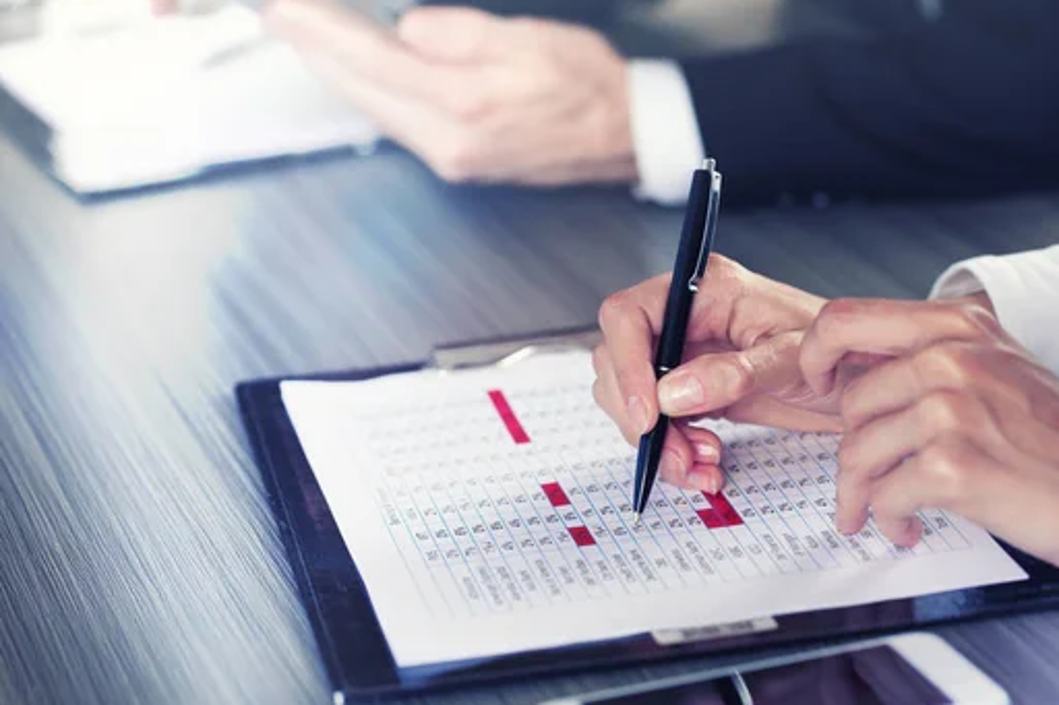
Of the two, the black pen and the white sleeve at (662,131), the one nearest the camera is the black pen.
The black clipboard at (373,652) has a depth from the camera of 80.9 centimeters.
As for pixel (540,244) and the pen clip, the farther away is pixel (540,244).
